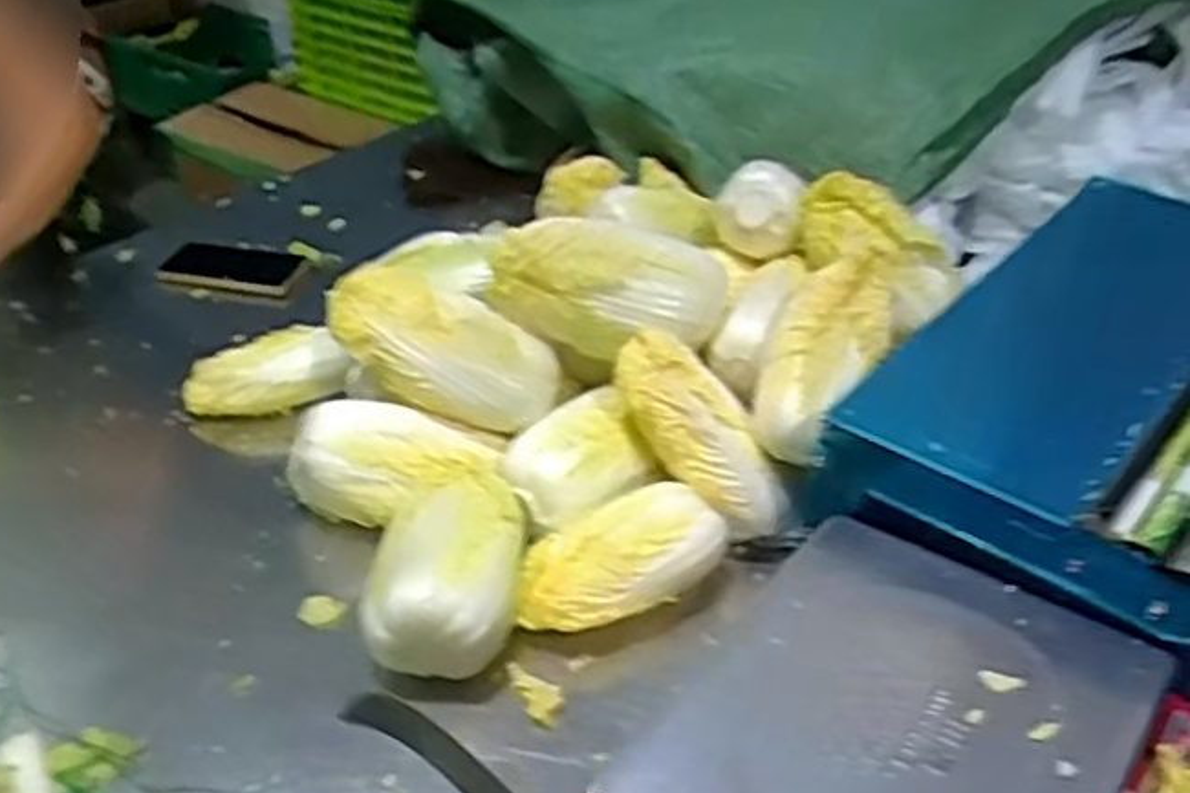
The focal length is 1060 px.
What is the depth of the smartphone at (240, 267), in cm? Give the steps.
Edge pixels: (164, 261), (298, 277)
Real size parallel to the image plane ≈ 15.6 cm
Apparent size = √((298 − 164)² + (277 − 261)²) = 135 px
Distance from the camera = focal length × real size ÷ apparent size = 1060 × 15.6 ÷ 135 = 122.5 cm
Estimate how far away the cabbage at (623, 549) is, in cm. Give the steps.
Edge pixels: (516, 619), (728, 525)
Real size parallel to the image plane ≈ 17.7 cm
Apparent size = √((728 − 516)² + (619 − 525)²) = 232 px
Distance from the camera = focal length × real size ÷ apparent size = 1060 × 17.7 ÷ 232 = 80.9 cm
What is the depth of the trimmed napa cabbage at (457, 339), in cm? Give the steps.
Edge pixels: (327, 295), (557, 402)
Real size parallel to the image plane ≈ 21.5 cm
Apparent size = √((557 − 327)² + (402 − 295)²) = 254 px
Distance from the camera = focal length × real size ÷ apparent size = 1060 × 21.5 ÷ 254 = 89.7 cm
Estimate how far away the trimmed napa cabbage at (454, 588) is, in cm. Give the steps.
Edge pixels: (459, 479), (459, 680)
Real size parallel to the image plane ≈ 15.3 cm
Apparent size = 680 − 479 = 201 px
Distance from the camera = focal length × real size ÷ apparent size = 1060 × 15.3 ÷ 201 = 80.7 cm
